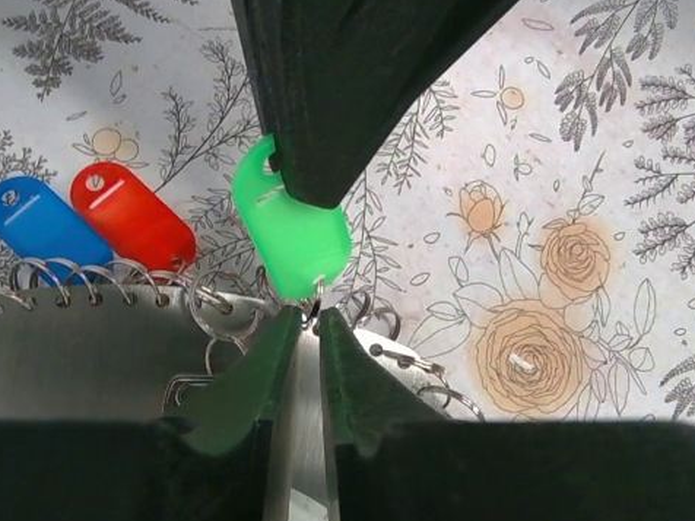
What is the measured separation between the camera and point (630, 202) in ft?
0.715

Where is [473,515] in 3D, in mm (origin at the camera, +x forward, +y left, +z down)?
(32, -7, 14)

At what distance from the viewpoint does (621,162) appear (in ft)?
0.723

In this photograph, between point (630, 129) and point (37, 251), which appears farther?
point (630, 129)

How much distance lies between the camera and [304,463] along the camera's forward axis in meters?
0.177

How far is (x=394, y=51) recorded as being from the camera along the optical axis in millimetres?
102

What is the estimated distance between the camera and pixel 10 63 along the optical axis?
0.190 meters

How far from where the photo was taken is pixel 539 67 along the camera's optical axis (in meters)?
0.223

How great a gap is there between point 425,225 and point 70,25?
146 mm

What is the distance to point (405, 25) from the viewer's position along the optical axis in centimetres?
9.9

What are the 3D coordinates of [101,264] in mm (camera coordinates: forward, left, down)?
(179, 79, 1)

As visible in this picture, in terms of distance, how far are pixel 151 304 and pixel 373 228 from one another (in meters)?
0.079

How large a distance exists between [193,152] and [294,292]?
0.084 meters

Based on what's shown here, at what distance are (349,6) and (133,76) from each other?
0.437ft

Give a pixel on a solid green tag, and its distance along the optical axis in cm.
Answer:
[289,237], 12.5 cm

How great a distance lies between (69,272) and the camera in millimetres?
169

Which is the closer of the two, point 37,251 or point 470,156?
point 37,251

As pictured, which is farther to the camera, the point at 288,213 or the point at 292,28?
the point at 288,213
